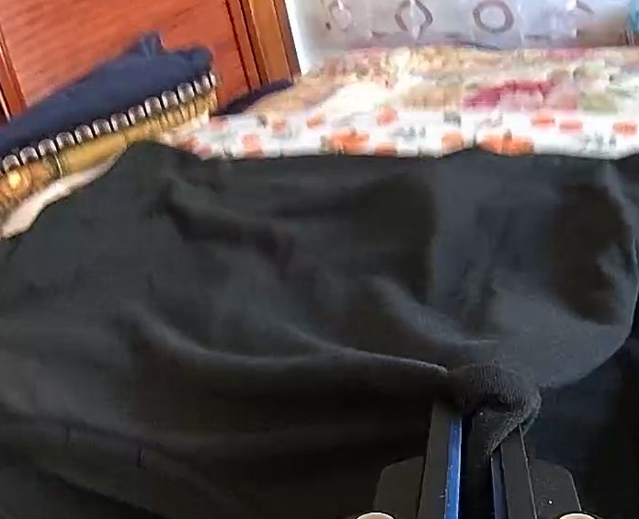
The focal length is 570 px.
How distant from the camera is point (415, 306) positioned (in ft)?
0.825

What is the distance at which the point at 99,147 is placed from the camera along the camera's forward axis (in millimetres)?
541

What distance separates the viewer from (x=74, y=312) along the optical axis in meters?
0.343

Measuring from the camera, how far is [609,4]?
5.693ft

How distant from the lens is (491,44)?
2.069m

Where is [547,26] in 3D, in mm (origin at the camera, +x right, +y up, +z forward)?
(804, 886, 1908)

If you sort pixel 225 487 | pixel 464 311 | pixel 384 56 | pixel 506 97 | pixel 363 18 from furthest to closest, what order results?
pixel 363 18, pixel 384 56, pixel 506 97, pixel 464 311, pixel 225 487

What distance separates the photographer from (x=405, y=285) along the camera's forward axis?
0.267 m

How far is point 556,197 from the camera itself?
0.300 metres

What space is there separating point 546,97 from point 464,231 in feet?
3.198

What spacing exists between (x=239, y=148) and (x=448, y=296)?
354 millimetres

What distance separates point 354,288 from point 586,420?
126mm

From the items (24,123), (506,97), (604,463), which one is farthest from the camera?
(506,97)

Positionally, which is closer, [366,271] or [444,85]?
[366,271]

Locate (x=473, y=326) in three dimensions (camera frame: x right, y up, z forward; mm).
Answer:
(64, -28, 233)

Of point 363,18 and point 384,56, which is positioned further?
point 363,18

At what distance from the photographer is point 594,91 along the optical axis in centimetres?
109.4

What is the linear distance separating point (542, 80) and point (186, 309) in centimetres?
114.3

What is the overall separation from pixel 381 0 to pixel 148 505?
231.5cm

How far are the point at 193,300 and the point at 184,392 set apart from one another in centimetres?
8.1

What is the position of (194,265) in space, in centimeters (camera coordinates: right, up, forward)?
(-7.9, -0.4, 35.9)

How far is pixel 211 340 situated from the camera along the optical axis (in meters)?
0.280

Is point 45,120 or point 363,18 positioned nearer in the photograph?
point 45,120
